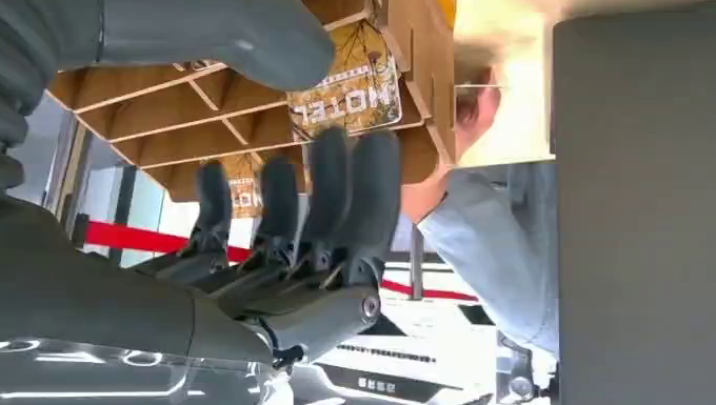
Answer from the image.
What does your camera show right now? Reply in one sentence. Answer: A dark robotic hand is reaching near a brown compartmented rack holding cards printed HOTEL, with a person's hand and light blue sleeve beside it and a red band in the background.
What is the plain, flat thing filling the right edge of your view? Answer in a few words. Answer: A plain dark grey surface
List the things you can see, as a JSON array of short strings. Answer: ["robotic hand", "brown compartmented rack", "cards printed HOTEL", "human hand", "light blue sleeve", "red band", "grey surface"]
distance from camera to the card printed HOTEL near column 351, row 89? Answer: Roughly 7.4 in from the viewpoint.
